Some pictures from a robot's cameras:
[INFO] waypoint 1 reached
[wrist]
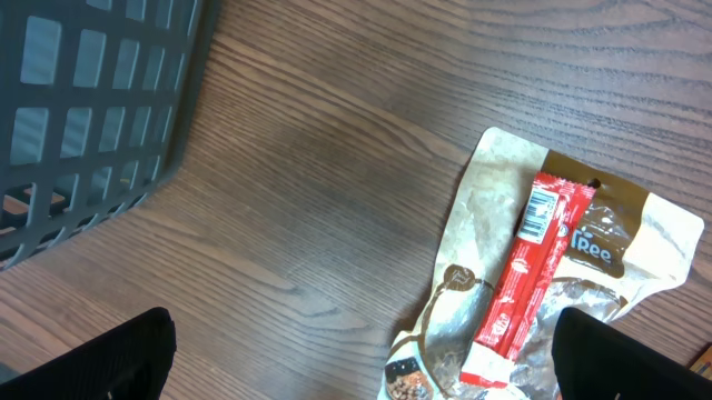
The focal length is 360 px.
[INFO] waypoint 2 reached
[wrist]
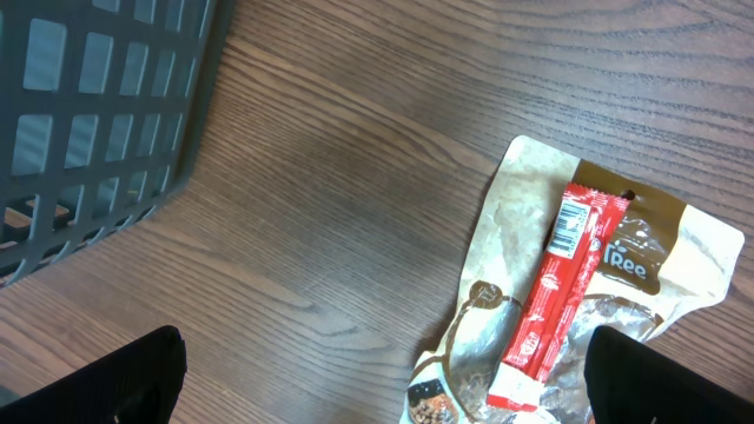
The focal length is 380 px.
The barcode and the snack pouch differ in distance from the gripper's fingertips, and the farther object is the snack pouch.
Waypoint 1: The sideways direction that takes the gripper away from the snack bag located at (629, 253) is left.
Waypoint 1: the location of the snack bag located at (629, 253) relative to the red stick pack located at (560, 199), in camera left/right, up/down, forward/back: 0.052 meters to the right, 0.035 meters down and 0.013 meters forward
